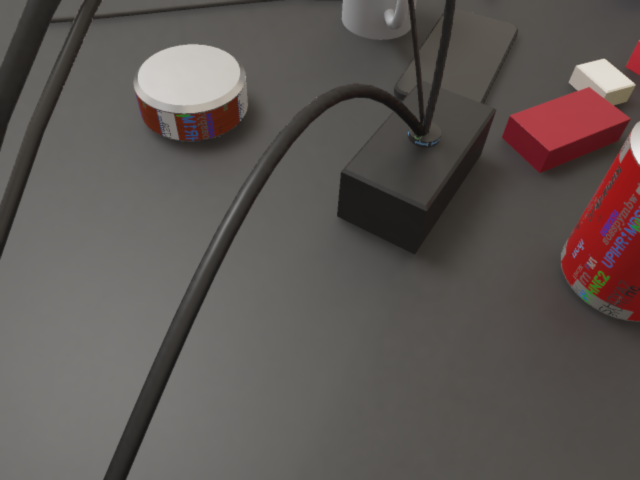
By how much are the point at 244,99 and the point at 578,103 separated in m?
0.262

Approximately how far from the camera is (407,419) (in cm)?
31.6

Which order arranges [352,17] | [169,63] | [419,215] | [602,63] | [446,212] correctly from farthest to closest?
1. [352,17]
2. [602,63]
3. [169,63]
4. [446,212]
5. [419,215]

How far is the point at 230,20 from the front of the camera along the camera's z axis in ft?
1.823

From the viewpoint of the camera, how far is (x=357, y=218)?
392 millimetres

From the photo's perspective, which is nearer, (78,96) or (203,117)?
(203,117)

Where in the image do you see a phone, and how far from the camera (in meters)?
(466, 56), 0.518 meters

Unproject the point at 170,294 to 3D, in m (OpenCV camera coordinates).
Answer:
(-0.093, 0.034, 0.360)

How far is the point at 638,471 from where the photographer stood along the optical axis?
30.3 centimetres

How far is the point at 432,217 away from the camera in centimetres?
37.9

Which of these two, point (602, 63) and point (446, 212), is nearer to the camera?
point (446, 212)

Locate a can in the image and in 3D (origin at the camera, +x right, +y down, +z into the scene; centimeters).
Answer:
(191, 92), at (-9.5, -10.9, 43.0)

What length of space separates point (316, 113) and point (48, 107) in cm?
14.2

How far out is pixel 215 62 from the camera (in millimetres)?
454

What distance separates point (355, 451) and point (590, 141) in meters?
0.298

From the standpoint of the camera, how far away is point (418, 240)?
0.373 metres

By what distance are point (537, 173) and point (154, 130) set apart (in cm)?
29.3

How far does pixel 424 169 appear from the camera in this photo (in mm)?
370

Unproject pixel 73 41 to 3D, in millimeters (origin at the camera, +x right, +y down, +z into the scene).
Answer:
(-53, -43, 125)
